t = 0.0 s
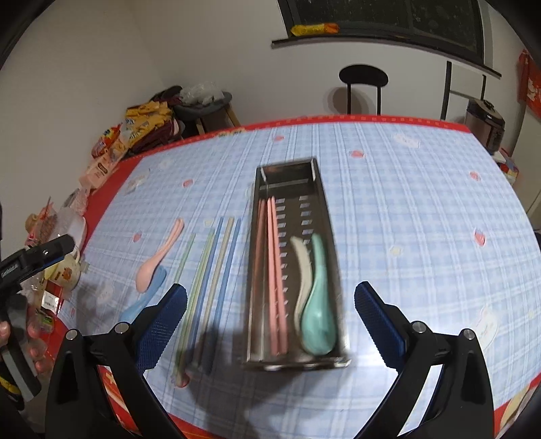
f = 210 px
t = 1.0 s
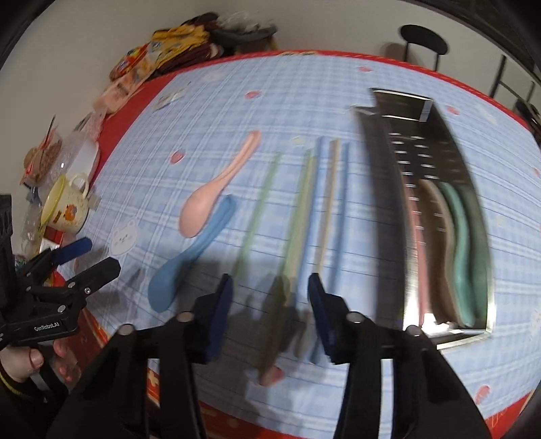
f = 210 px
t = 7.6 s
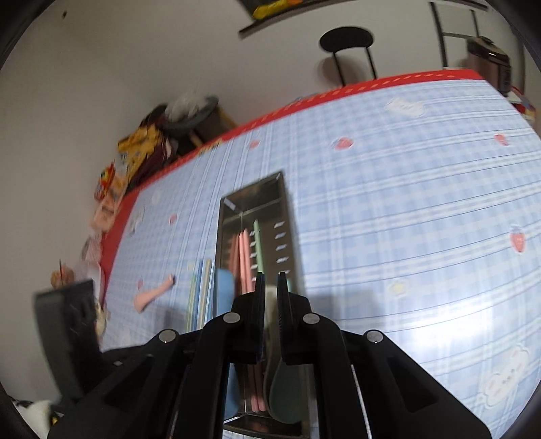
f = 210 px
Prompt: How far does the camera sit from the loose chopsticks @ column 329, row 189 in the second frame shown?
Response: Depth: 19.8 centimeters.

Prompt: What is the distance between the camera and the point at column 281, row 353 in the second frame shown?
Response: Its depth is about 14.9 centimeters.

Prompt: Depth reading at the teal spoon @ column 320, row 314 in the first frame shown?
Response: Looks like 19.5 centimeters.

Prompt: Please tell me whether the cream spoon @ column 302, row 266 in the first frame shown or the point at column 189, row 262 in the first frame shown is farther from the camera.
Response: That's the point at column 189, row 262 in the first frame shown.

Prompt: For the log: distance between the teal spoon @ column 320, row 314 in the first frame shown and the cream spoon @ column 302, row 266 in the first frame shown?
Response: About 5.8 centimeters, straight-line.

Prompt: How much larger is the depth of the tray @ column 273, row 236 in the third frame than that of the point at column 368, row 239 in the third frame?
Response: Approximately 6.2 centimeters.

